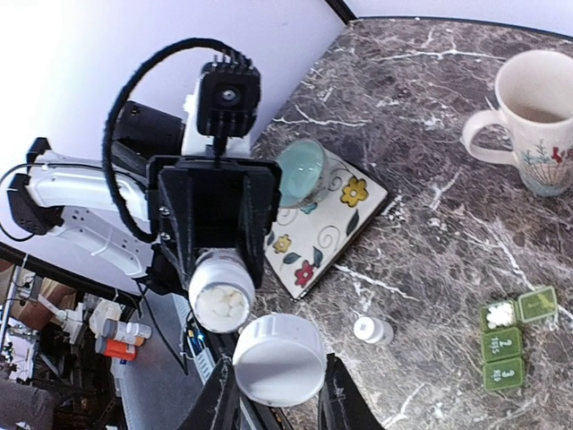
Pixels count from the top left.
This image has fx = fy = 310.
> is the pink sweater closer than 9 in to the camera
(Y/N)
not in view
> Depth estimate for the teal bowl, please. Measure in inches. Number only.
18.3
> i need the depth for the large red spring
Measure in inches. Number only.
no large red spring visible
